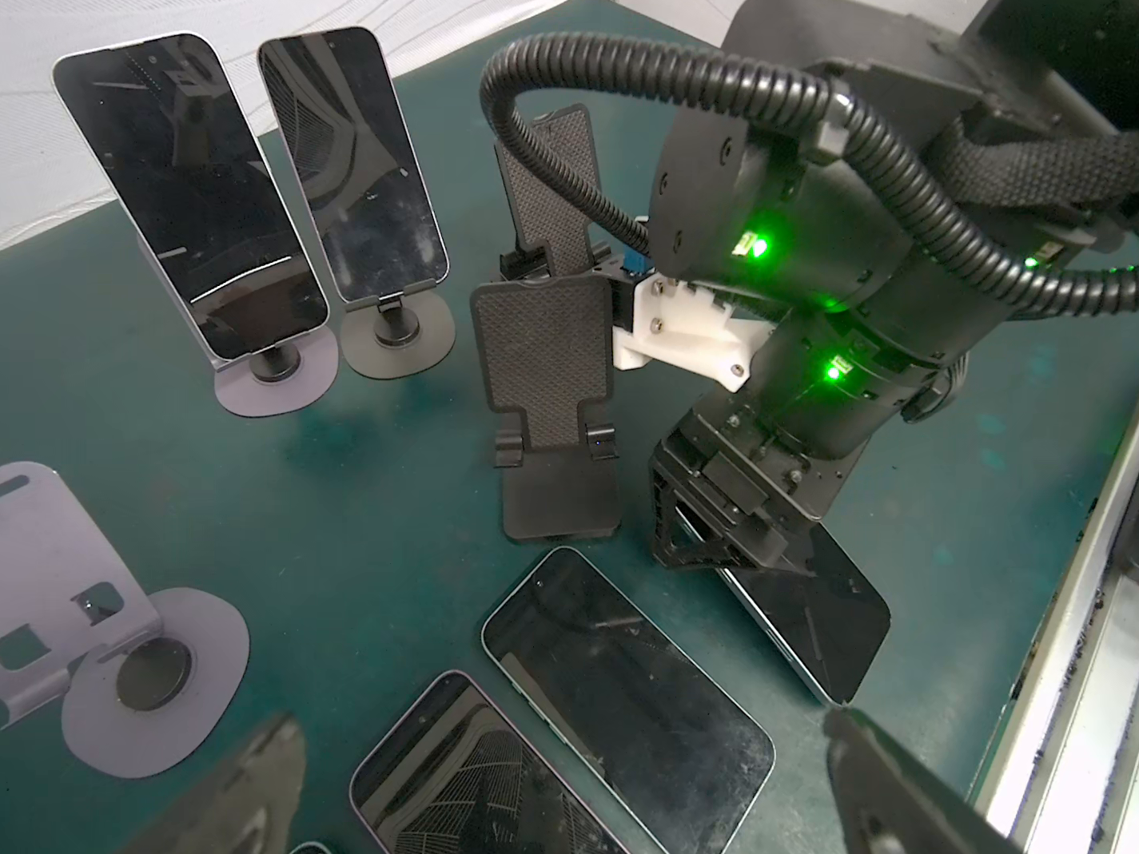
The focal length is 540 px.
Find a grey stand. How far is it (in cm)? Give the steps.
Position in the image: (399, 335)
Endpoints: (343, 352), (453, 321)
Size in pixels = √((453 - 343)² + (352 - 321)²) = 114 px
Real size ≈ 8.2 cm
Distance from the camera = focal length · real size / size in pixels = 540 · 8.2 / 114 = 38.8 cm
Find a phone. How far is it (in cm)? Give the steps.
Position in the image: (676, 748)
Endpoints: (582, 758), (685, 655)
Size in pixels = √((685 - 582)² + (758 - 655)²) = 146 px
Real size ≈ 7.1 cm
Distance from the camera = focal length · real size / size in pixels = 540 · 7.1 / 146 = 26.3 cm
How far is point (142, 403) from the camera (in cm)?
36.5
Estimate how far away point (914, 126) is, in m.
0.12
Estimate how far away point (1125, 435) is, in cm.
37.0
